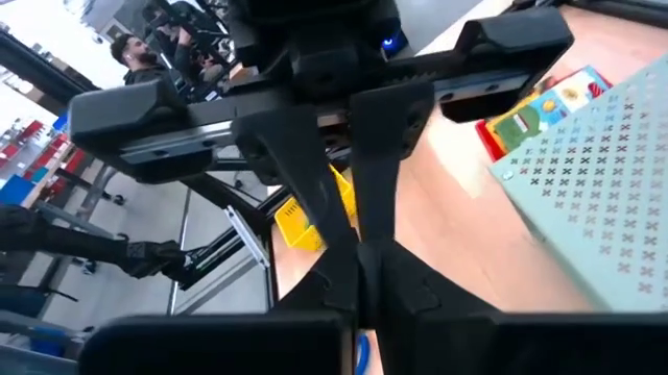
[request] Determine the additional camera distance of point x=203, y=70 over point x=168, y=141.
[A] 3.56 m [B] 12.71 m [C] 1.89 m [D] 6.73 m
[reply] C
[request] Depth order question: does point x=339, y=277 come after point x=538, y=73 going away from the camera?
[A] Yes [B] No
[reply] B
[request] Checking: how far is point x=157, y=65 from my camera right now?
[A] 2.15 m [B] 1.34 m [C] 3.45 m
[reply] A
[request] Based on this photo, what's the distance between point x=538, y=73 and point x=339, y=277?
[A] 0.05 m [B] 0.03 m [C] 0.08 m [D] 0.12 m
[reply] D
